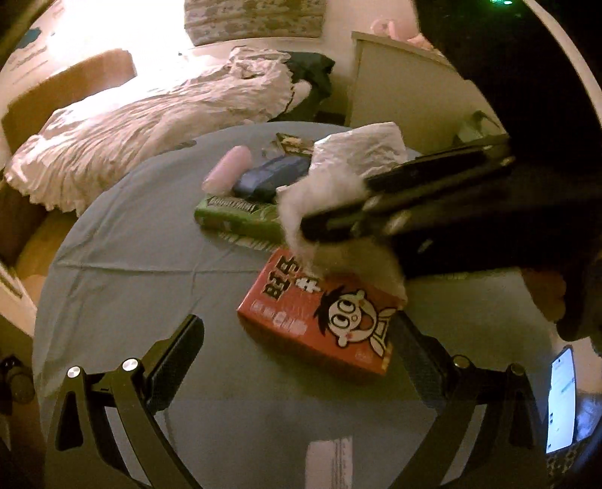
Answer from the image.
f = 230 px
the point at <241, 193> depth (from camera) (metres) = 0.195
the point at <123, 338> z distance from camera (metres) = 0.122
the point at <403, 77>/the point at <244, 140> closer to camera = point at <244, 140>
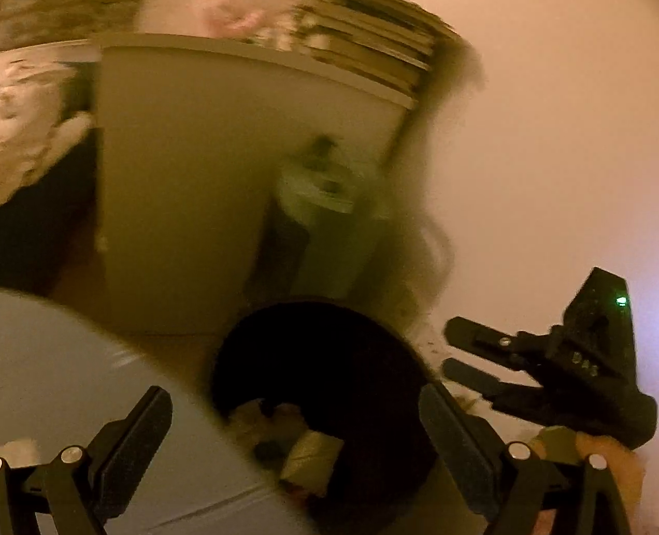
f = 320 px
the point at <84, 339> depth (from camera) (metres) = 0.177
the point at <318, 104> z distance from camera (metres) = 0.533
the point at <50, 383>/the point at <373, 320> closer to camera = point at <50, 383>
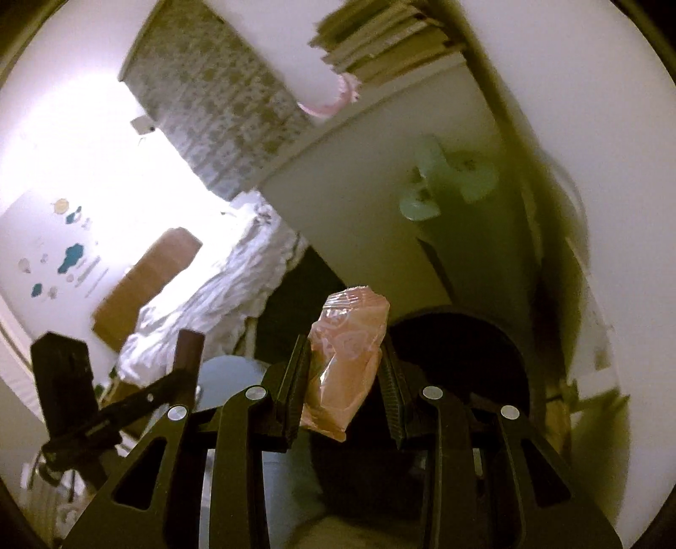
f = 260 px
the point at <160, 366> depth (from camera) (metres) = 1.134
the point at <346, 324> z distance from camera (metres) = 0.110
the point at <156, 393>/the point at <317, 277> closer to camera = point at <156, 393>
